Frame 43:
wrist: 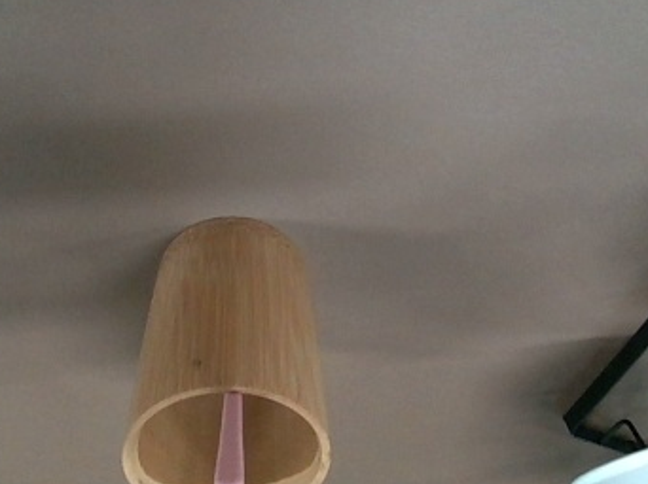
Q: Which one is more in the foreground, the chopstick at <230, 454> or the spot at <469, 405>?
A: The chopstick at <230, 454>
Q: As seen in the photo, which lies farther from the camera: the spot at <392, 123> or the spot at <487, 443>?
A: The spot at <487, 443>
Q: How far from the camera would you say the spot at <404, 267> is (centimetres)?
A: Approx. 40.0 cm
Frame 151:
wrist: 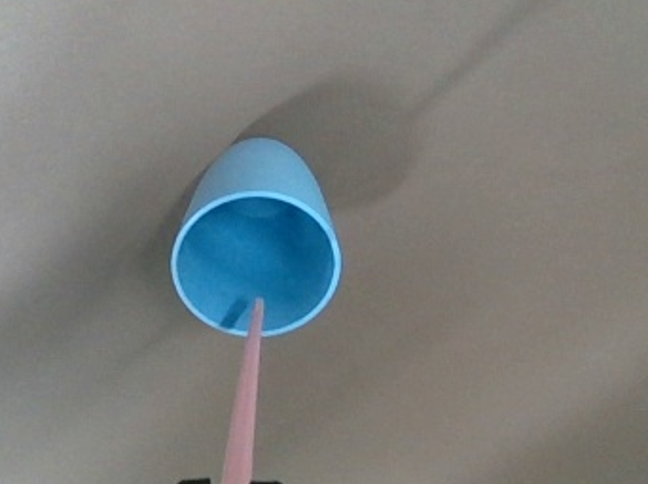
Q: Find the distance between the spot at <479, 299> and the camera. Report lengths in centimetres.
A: Approx. 47.9 cm
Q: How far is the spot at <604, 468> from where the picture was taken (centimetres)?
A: Approx. 55.8 cm
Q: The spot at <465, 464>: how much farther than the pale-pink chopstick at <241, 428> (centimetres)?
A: Approx. 35.2 cm
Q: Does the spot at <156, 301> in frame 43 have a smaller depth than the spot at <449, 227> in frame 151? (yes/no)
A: Yes
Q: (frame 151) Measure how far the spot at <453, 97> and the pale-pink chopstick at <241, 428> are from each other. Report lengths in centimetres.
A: Approx. 27.1 cm
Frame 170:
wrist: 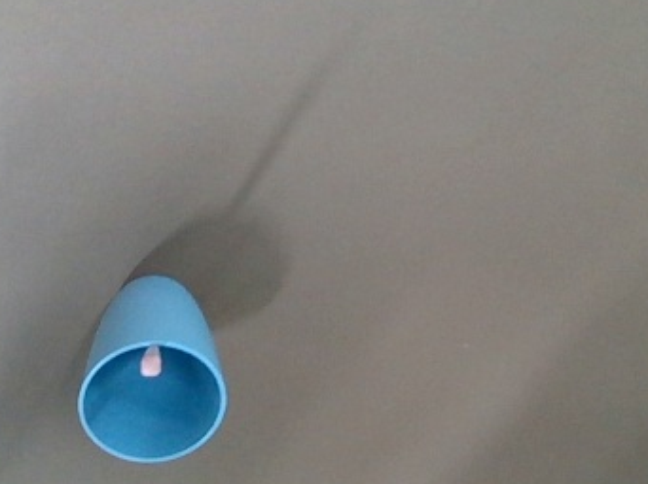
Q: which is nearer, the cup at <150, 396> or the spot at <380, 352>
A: The cup at <150, 396>
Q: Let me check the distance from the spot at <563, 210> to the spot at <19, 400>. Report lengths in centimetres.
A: Approx. 39.1 cm
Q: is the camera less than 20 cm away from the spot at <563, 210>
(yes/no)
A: No
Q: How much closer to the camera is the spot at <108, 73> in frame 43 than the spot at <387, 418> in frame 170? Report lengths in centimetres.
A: 22.3 cm
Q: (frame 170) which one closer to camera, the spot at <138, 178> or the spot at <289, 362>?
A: The spot at <138, 178>
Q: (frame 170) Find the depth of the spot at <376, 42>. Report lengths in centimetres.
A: Approx. 43.5 cm
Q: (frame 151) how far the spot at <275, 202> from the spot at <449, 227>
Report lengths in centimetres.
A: Approx. 10.8 cm
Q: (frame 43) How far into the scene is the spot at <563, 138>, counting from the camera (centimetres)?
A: Approx. 36.7 cm
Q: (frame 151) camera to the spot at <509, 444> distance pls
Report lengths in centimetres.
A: Approx. 54.1 cm
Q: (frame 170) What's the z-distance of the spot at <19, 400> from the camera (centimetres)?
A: Approx. 48.0 cm
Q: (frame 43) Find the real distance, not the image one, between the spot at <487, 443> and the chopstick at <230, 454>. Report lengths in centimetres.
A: Approx. 24.1 cm
